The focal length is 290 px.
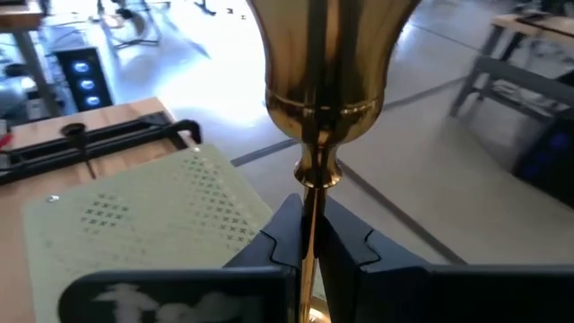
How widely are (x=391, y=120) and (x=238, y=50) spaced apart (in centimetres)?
186.2

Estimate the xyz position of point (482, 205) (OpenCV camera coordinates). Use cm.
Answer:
(122.0, 28.0, 179.9)

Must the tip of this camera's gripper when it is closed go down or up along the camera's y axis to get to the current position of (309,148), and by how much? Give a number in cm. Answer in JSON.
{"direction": "up", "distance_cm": 2.2}

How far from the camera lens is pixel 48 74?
1343mm

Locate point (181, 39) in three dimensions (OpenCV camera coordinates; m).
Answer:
(-1.198, -1.391, 3.345)

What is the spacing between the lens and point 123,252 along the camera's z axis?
287 mm

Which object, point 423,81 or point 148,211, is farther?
point 423,81

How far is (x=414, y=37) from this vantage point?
13.615 ft

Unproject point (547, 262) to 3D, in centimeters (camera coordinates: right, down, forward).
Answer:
(138.1, 54.1, 152.6)

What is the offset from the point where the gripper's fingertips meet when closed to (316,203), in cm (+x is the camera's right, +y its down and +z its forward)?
(-0.1, -0.5, -2.0)

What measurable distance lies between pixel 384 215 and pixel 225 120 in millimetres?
1310

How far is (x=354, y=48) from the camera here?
0.208 feet

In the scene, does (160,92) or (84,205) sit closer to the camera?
(84,205)

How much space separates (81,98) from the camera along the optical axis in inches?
75.49

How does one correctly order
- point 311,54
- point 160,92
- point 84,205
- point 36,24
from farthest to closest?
point 160,92 → point 36,24 → point 84,205 → point 311,54

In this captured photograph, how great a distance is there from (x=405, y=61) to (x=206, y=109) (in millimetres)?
2497

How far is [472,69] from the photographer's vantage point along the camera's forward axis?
2328mm

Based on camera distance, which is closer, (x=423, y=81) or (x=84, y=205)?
(x=84, y=205)

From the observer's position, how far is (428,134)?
91.91 inches

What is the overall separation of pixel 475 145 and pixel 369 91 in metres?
2.649

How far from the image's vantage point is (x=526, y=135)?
2.456m

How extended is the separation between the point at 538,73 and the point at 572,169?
71.6cm

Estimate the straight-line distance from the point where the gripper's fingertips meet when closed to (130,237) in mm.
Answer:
264

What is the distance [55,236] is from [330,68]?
1.127 ft

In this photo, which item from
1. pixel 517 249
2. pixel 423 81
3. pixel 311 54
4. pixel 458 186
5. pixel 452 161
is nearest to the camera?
pixel 311 54

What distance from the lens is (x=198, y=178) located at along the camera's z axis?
372mm

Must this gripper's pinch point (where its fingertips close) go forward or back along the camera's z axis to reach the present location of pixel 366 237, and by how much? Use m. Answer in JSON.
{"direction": "back", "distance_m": 0.038}
